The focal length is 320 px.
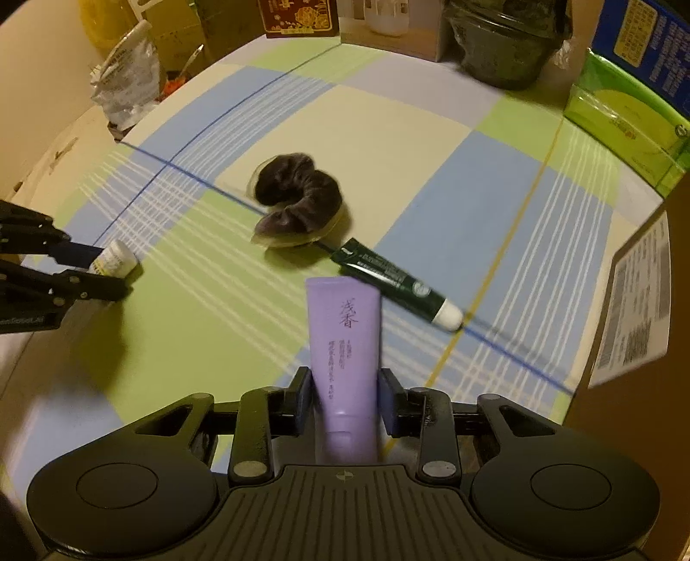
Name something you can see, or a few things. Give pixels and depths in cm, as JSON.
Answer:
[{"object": "dark purple scrunchie", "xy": [298, 200], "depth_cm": 18.9}, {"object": "white cap", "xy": [449, 316], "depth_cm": 17.0}, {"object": "purple tube", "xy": [343, 340], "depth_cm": 14.7}, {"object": "dark bowl", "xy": [504, 43], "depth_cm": 20.8}]

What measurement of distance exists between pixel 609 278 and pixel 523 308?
0.277 feet

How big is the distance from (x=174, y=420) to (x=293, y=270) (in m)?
0.133

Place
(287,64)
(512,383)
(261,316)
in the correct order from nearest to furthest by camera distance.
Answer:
(512,383)
(261,316)
(287,64)

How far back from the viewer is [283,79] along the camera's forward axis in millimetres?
294

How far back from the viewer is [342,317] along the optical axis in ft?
0.517

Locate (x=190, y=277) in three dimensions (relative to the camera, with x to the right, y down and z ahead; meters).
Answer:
(-0.104, -0.014, 0.202)

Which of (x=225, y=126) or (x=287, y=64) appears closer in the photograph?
(x=225, y=126)

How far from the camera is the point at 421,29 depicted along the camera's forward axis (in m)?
0.261

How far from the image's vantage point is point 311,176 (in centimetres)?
18.4

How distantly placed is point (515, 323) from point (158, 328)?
22.4 centimetres

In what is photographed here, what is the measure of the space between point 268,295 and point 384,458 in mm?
114

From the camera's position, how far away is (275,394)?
0.100 metres

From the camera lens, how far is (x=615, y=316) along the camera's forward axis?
14.2cm

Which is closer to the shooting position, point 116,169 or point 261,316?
point 261,316

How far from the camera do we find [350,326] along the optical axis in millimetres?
152

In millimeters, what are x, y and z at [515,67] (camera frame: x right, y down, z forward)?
(177, -237, 233)

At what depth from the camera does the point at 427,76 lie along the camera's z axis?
0.280 meters
